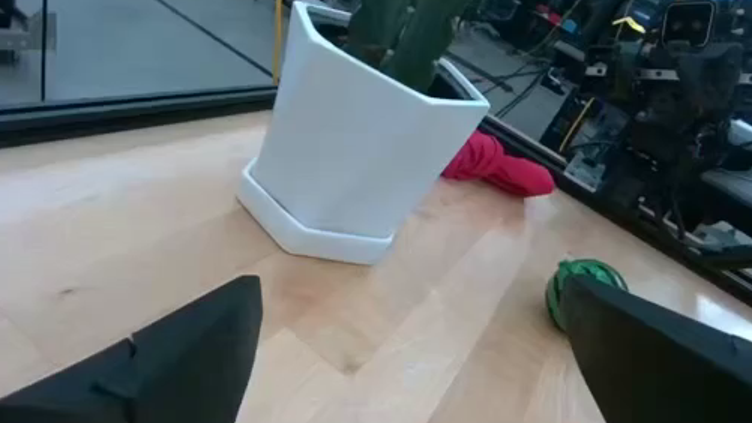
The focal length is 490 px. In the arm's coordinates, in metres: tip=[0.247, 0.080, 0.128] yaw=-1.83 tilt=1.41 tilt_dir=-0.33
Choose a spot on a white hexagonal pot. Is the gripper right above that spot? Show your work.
White hexagonal pot: pixel (365, 137)
Where the gripper would land: below the image
Error right in the image ≈ -0.002 m
Error up in the image ≈ 0.187 m
Image right, in the arm's axes = (cos(yaw), sin(yaw)) = (cos(-1.83), sin(-1.83)) = (-0.256, -0.967)
Image up, in the arm's axes = (-sin(yaw), cos(yaw)) = (0.967, -0.256)
Move = error right * image right + error up * image up = -0.002 * (-0.256, -0.967) + 0.187 * (0.967, -0.256) = (0.181, -0.046) m
Goal = tip + move = (0.247, 0.080) + (0.181, -0.046) = (0.428, 0.034) m
Distance to move = sqrt(0.181^2 + (-0.046)^2) = 0.187 m
Lined up (within 0.02 m)? 0.187 >= 0.02, so no
